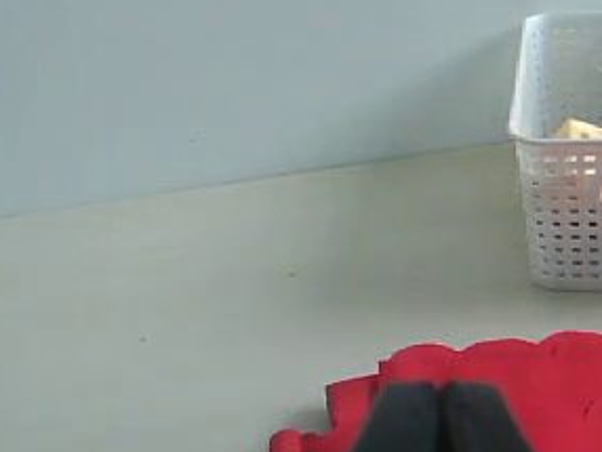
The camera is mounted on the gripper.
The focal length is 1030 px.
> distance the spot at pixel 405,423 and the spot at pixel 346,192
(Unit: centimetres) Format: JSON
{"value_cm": 52.1}
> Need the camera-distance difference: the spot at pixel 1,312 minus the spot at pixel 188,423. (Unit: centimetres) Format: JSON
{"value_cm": 10.5}
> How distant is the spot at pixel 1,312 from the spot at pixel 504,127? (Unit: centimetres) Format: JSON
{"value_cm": 30.7}
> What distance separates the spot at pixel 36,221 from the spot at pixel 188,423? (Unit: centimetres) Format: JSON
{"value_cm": 23.5}
